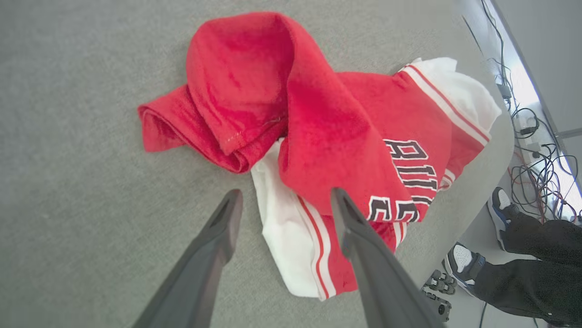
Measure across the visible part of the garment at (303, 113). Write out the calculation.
Physical span ≈ 23.0 cm
Edge pixels: (205, 23), (421, 220)
Span in pixels = √((421 - 205)² + (220 - 23)²) = 292 px
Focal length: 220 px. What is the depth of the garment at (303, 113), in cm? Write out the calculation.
Distance = focal length × physical span / span in pixels = 220 × 23.0 / 292 = 17.3 cm
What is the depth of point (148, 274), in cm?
15.6
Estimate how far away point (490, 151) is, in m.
0.365
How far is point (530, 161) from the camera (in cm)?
99.2
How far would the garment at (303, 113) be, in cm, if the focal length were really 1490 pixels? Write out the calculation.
Distance = focal length × physical span / span in pixels = 1490 × 23.0 / 292 = 117.4 cm
